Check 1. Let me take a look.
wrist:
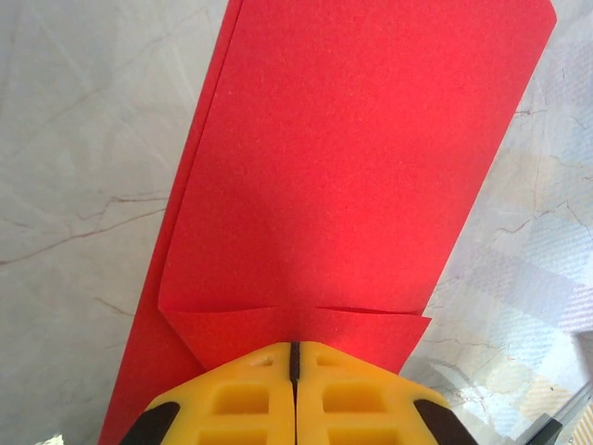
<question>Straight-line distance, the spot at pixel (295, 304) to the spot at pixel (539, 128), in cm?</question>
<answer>11.6 centimeters</answer>
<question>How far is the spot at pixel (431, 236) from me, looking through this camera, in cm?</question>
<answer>11.4 centimeters</answer>
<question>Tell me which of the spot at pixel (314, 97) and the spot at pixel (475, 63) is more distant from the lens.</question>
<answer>The spot at pixel (475, 63)</answer>
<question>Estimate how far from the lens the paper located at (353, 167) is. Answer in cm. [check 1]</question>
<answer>8.4 centimeters</answer>
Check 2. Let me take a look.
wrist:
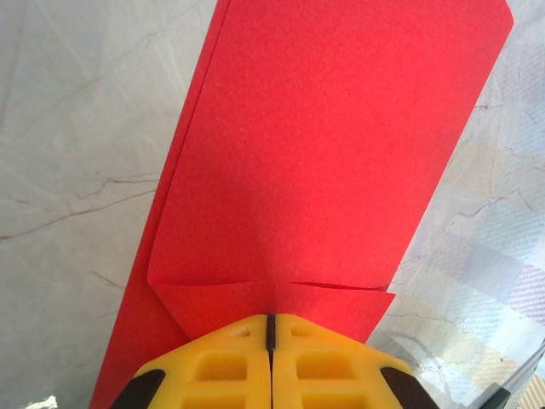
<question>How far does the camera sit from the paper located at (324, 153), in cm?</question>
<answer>8.2 centimeters</answer>
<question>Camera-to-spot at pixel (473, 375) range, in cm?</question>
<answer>28.6 centimeters</answer>
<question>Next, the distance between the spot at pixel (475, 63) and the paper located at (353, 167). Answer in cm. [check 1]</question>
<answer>4.9 centimeters</answer>
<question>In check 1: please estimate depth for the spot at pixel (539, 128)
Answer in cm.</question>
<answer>13.4 centimeters</answer>
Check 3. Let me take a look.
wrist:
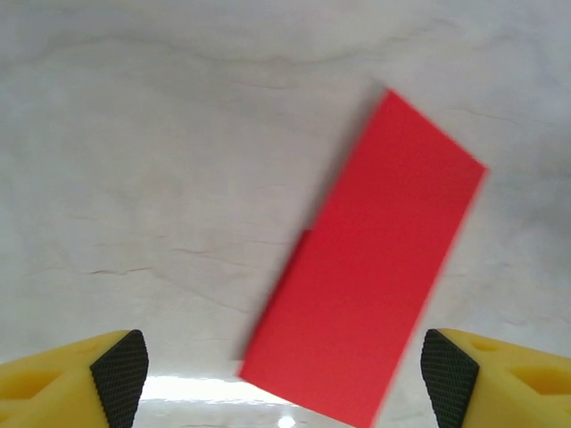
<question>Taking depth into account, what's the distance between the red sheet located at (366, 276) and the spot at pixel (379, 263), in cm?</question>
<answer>1.3 centimeters</answer>
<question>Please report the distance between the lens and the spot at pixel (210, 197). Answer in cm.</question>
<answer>19.3 centimeters</answer>
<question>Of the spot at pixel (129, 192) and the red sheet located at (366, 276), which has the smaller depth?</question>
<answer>The spot at pixel (129, 192)</answer>
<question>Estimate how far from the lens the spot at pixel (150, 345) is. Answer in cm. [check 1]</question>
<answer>6.8 centimeters</answer>
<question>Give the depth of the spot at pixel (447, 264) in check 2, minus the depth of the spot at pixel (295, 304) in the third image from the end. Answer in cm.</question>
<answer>7.1 centimeters</answer>
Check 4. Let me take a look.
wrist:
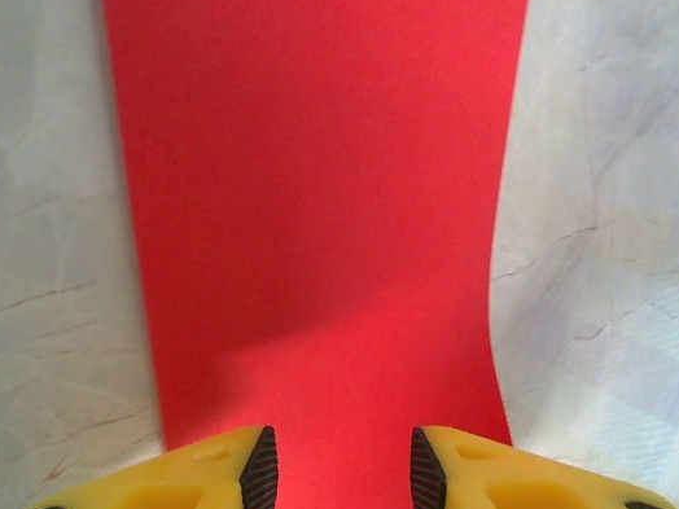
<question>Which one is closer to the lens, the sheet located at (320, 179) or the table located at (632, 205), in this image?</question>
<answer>The sheet</answer>
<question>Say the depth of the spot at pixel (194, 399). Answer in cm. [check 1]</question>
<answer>6.4 centimeters</answer>
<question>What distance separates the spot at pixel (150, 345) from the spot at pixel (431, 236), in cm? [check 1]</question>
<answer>8.6 centimeters</answer>
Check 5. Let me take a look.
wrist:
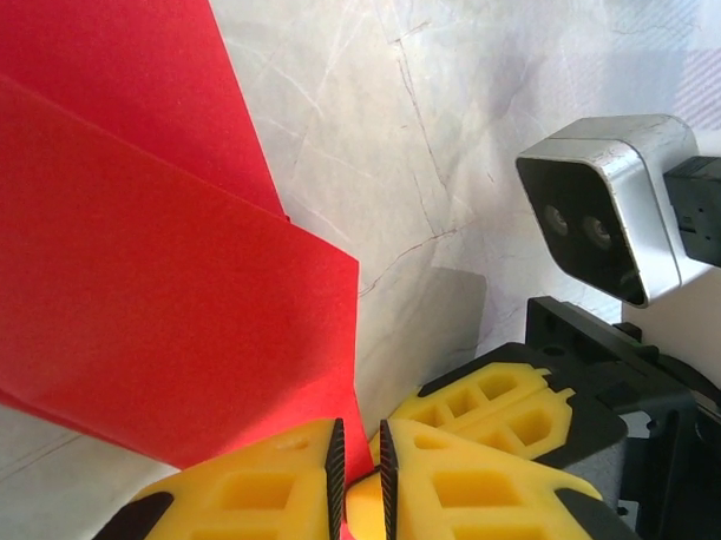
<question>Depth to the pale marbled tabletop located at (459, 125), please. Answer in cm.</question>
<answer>13.0 centimeters</answer>
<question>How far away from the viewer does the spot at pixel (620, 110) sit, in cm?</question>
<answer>21.8 centimeters</answer>
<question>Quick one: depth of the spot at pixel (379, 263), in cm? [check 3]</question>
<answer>23.2 centimeters</answer>
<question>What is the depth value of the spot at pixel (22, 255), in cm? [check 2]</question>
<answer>5.2 centimeters</answer>
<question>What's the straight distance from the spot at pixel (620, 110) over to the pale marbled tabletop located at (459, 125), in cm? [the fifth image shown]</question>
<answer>13.5 centimeters</answer>
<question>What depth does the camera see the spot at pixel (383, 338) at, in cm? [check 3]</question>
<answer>23.6 centimeters</answer>
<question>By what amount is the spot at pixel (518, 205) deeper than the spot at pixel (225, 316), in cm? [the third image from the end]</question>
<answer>7.5 centimeters</answer>
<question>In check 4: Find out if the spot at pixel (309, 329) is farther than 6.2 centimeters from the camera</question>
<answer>Yes</answer>
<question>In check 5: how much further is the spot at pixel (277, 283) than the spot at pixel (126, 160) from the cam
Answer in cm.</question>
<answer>2.3 centimeters</answer>
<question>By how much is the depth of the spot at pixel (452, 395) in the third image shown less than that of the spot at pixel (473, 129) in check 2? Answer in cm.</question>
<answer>4.7 centimeters</answer>
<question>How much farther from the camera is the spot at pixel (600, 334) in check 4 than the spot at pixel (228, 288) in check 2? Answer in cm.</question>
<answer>13.2 centimeters</answer>
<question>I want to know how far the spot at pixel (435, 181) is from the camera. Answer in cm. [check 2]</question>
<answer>12.0 centimeters</answer>
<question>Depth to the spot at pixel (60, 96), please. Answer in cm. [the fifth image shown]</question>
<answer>6.2 centimeters</answer>
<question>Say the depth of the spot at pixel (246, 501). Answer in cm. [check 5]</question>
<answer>7.1 centimeters</answer>
